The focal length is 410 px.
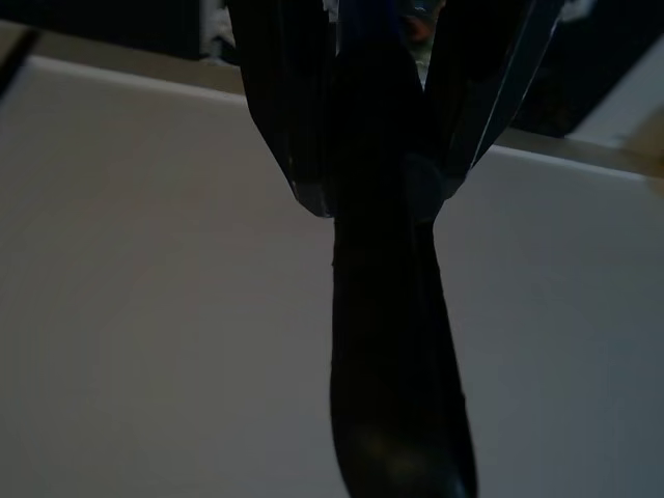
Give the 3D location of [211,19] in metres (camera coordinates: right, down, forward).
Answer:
(-0.250, -0.483, 0.833)

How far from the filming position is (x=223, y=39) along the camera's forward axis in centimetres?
86.8

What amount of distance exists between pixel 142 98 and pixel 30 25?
0.935 ft

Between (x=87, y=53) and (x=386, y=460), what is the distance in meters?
1.04

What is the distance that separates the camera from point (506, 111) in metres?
0.07

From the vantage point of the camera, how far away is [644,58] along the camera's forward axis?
924 millimetres

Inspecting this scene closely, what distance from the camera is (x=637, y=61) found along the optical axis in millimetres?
929

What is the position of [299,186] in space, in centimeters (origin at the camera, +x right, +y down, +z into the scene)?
(-0.6, -1.3, 7.8)

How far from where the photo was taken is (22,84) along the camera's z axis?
0.78 m

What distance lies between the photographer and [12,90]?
76.5cm

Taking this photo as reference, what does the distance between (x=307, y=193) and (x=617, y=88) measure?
1.20 meters

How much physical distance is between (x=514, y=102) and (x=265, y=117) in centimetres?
4.1

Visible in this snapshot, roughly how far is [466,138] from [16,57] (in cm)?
105.0

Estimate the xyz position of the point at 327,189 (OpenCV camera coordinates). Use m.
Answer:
(-0.001, -0.012, 0.076)

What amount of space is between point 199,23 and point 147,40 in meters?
0.12

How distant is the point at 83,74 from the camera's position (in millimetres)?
825

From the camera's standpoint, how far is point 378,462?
5.7 centimetres

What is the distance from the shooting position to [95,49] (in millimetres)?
855
